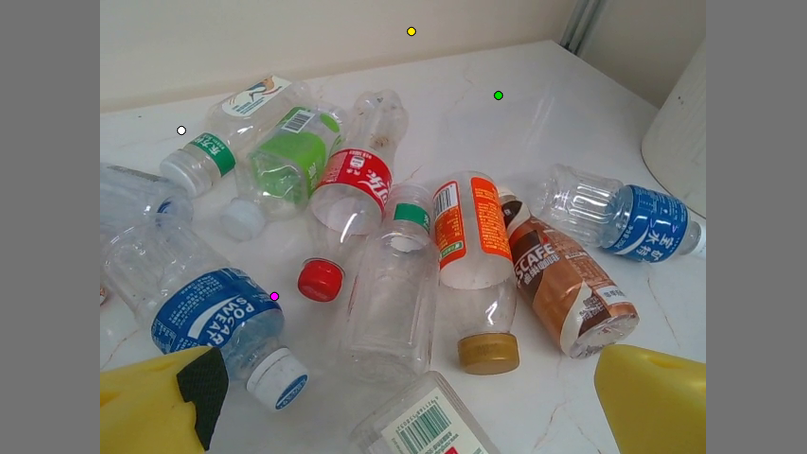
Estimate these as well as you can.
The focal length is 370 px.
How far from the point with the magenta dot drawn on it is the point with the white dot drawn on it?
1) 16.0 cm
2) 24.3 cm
2
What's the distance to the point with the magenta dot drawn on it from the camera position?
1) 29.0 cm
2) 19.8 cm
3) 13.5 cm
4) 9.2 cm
1
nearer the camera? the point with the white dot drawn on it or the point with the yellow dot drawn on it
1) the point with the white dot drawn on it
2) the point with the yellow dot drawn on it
1
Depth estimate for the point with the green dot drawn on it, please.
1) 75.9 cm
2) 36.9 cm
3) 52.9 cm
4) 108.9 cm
3
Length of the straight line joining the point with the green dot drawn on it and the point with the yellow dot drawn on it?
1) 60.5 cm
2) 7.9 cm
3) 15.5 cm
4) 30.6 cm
3
